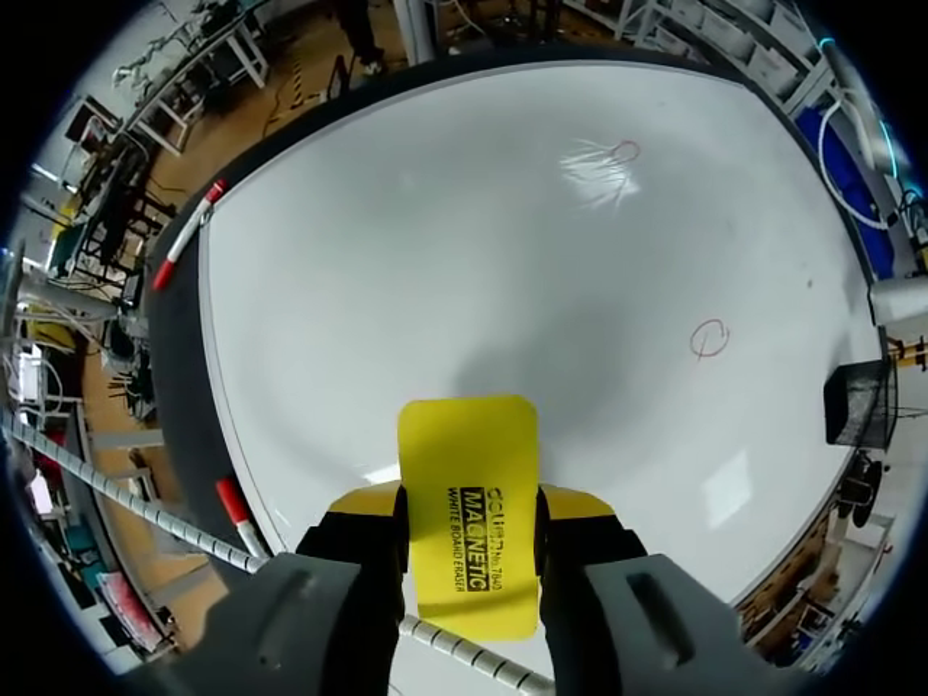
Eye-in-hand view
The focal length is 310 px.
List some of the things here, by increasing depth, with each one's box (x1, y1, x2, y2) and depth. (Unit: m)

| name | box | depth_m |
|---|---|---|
| red and white marker | [216, 477, 268, 558] | 0.169 |
| clear plastic wrap | [561, 139, 641, 209] | 0.183 |

